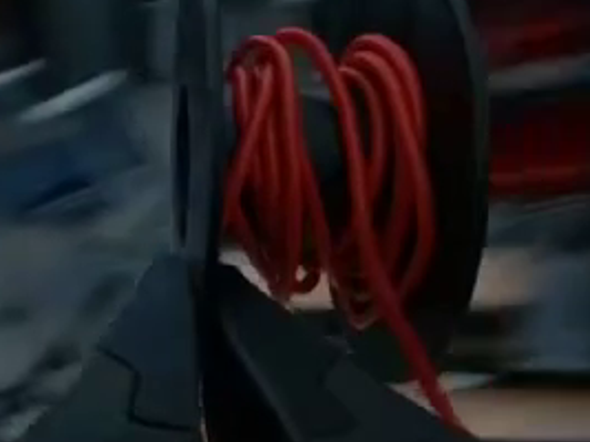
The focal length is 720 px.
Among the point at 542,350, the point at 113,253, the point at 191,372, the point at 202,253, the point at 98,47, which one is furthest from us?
the point at 113,253

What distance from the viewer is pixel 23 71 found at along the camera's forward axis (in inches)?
86.83

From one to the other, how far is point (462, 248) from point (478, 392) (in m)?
0.454

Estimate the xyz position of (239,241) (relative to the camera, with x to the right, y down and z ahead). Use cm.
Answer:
(-0.9, 0.3, 11.2)

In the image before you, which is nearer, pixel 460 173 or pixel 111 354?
pixel 111 354

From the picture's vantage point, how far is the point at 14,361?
2.069m

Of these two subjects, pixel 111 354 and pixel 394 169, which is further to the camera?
pixel 394 169

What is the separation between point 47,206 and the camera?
1.912 metres

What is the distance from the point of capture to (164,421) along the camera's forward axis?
6.1 centimetres

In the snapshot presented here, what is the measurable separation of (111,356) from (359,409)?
2.5cm

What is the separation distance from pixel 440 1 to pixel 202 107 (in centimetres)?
4.0

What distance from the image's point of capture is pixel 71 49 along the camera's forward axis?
79.63 inches

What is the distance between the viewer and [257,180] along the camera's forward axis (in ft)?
0.360

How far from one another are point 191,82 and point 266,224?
0.024m

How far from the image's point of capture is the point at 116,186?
1967mm

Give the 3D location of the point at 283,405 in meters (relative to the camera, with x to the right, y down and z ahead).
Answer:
(-0.001, 0.017, 0.069)

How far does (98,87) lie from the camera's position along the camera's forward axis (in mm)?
1801
